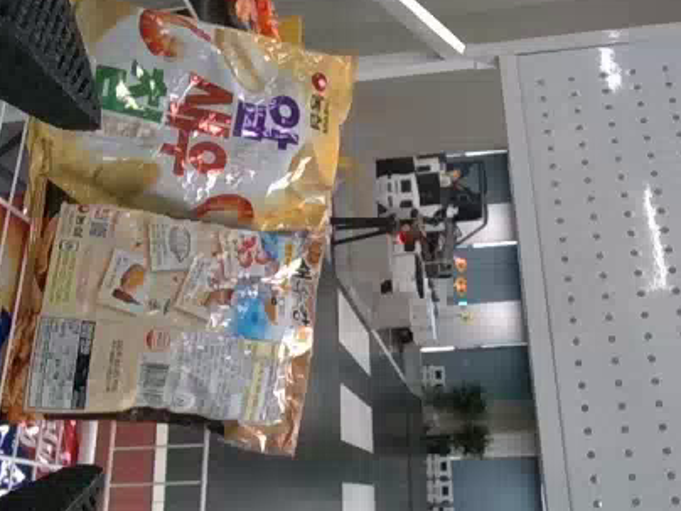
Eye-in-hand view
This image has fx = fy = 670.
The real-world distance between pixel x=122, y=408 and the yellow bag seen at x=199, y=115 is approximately 225 millimetres.
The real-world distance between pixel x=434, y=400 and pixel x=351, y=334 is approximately 1992 millimetres.
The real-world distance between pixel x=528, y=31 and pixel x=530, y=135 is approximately 1654 millimetres.
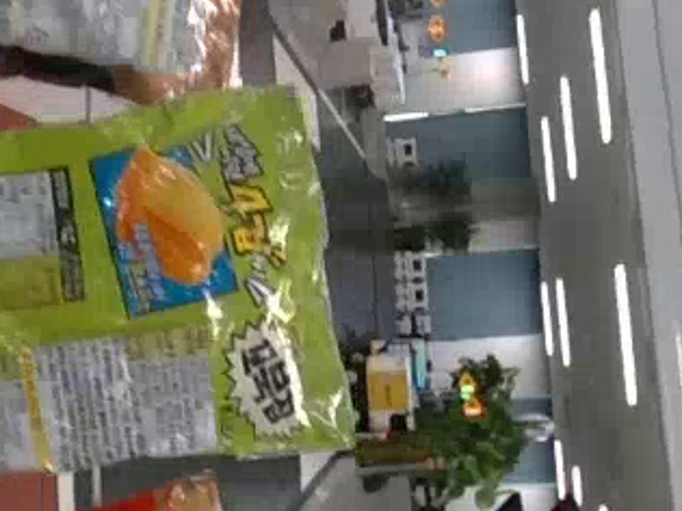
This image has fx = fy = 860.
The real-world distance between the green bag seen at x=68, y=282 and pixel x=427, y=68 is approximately 7657 millimetres.
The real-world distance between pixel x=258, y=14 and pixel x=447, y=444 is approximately 3842 millimetres.
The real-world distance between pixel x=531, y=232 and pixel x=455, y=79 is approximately 1532 millimetres.
